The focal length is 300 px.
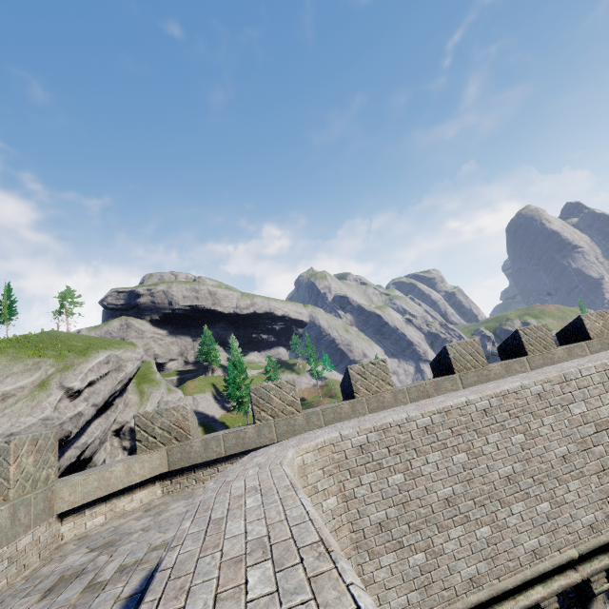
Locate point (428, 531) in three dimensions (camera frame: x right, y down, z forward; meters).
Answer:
(1.78, 3.26, 4.37)

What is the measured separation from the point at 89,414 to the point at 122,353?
10164mm

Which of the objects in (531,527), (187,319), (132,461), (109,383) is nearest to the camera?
(531,527)

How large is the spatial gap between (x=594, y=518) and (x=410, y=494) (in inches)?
126

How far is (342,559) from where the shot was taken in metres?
1.43

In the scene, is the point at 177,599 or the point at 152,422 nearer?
the point at 177,599

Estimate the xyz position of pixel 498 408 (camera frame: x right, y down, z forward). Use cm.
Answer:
(326, 175, 512)

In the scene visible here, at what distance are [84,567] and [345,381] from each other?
277 inches

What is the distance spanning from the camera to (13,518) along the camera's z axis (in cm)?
463

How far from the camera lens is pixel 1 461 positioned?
5.12 meters

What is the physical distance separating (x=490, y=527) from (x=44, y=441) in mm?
8083

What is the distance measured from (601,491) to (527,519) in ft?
5.07

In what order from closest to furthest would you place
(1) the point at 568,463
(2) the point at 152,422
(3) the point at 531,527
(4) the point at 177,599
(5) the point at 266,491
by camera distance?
(4) the point at 177,599
(5) the point at 266,491
(3) the point at 531,527
(1) the point at 568,463
(2) the point at 152,422

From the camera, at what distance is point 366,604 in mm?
1101

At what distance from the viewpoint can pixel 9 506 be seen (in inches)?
180

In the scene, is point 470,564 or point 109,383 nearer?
point 470,564

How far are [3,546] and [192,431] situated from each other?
402 cm

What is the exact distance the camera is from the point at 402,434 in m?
4.70

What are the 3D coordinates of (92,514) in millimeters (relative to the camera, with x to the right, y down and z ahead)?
(-4278, 4239, 6152)

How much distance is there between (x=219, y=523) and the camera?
7.00ft

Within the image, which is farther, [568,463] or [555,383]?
[555,383]

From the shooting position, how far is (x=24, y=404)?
30438 mm

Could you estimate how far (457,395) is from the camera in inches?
217
